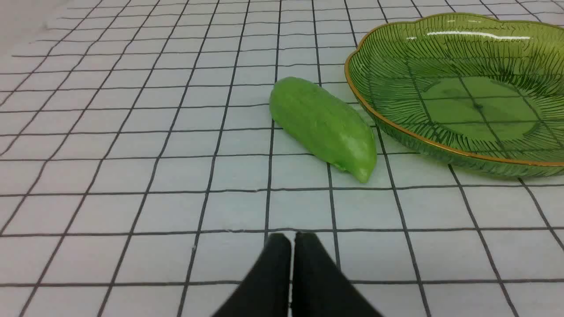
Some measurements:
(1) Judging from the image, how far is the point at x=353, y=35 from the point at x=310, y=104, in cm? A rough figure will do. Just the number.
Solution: 23
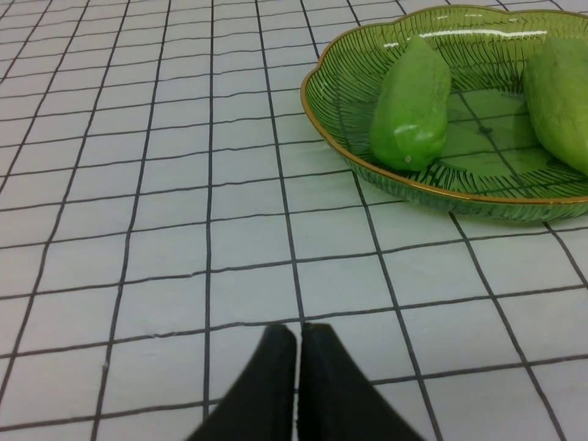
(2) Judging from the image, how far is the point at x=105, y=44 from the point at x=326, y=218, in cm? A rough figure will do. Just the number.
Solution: 34
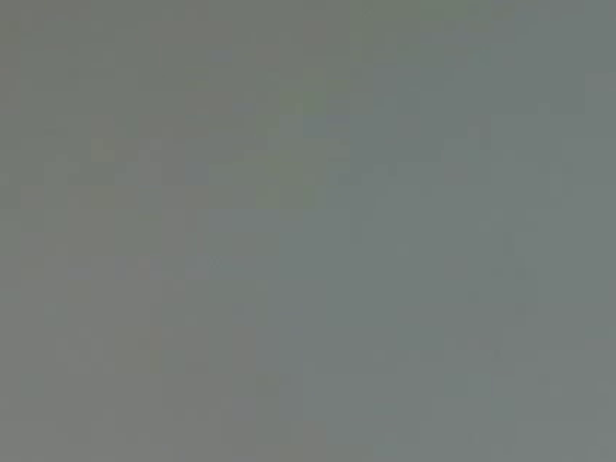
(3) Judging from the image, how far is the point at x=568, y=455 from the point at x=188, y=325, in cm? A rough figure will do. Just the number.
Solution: 10
